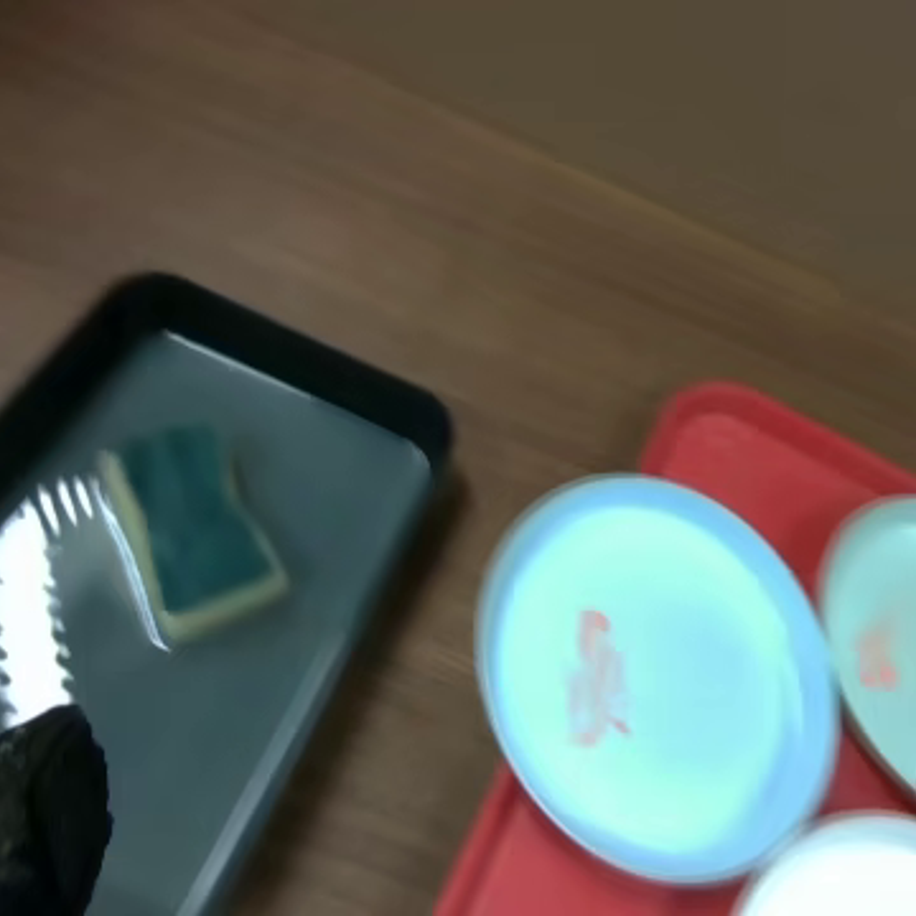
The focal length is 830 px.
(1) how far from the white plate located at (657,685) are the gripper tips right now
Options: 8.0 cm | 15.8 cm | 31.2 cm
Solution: 31.2 cm
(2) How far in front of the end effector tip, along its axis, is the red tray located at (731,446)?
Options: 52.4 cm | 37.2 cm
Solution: 37.2 cm
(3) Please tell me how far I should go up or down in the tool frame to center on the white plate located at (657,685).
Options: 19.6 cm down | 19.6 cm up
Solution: 19.6 cm down
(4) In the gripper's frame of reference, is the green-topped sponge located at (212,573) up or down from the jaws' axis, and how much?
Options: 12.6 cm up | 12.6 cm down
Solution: 12.6 cm down
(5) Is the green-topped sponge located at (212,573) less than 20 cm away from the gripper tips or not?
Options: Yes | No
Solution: No
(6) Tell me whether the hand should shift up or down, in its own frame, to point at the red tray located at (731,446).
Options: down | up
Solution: down
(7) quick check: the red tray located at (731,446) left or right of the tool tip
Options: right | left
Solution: right
